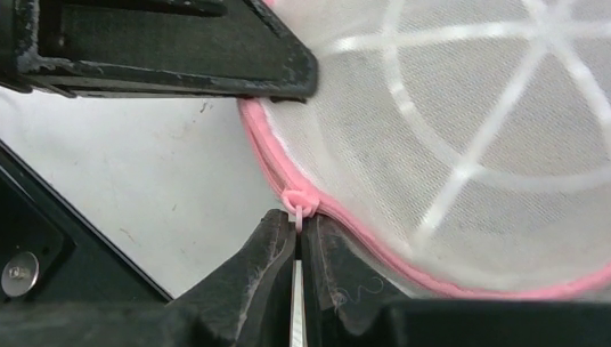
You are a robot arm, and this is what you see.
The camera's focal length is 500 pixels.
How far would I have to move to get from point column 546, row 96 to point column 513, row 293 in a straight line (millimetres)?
Approx. 58 millimetres
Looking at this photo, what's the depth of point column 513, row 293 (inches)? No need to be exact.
Approx. 6 inches
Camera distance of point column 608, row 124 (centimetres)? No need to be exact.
Approx. 14 centimetres
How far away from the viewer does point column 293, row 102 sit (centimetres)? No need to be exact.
Approx. 15 centimetres
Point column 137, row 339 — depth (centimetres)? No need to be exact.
Approx. 3 centimetres
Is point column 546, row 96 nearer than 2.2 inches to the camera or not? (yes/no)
No
